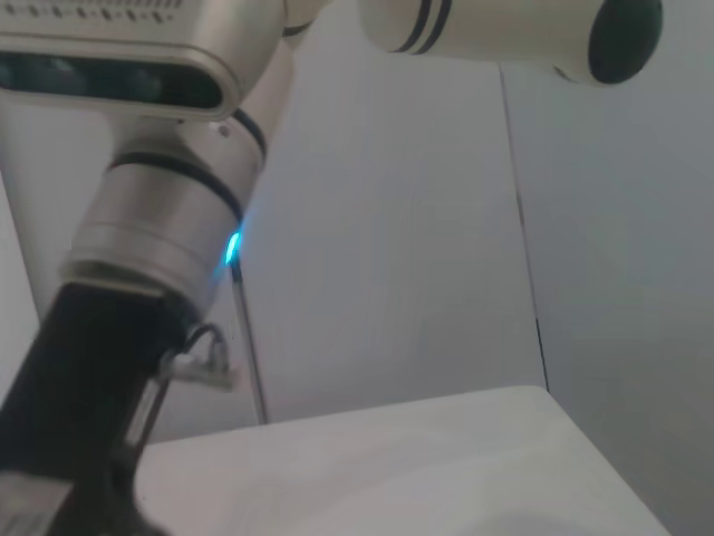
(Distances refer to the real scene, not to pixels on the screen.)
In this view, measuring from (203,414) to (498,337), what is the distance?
1.284 ft

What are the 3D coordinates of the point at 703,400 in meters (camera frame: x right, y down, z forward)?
(0.311, 0.114, 0.604)

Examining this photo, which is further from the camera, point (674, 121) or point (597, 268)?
point (597, 268)

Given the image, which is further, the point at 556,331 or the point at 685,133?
the point at 556,331

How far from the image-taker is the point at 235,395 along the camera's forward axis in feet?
2.841

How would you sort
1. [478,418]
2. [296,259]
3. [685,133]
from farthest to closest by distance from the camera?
1. [296,259]
2. [478,418]
3. [685,133]

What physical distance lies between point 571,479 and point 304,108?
520 millimetres

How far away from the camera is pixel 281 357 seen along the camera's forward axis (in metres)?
0.864

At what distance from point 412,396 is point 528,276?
21.7 centimetres

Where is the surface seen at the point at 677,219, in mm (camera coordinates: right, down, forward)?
(287, -45, 600)

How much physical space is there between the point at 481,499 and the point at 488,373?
34.6 centimetres

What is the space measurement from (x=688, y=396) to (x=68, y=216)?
0.714 m

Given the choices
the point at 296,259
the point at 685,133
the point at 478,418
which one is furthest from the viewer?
the point at 296,259

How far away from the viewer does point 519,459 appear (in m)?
0.614

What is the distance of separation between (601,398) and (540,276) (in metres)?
0.168

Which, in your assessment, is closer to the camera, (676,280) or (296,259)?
(676,280)

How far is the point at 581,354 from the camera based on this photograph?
0.819 metres

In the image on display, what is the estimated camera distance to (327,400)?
34.43 inches

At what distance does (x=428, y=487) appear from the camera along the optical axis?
0.590 m

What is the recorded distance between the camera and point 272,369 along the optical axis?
86.4 cm

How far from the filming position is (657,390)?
0.673 meters

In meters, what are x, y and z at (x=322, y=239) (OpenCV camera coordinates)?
(-0.033, -0.040, 0.856)

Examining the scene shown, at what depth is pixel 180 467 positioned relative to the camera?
29.12 inches
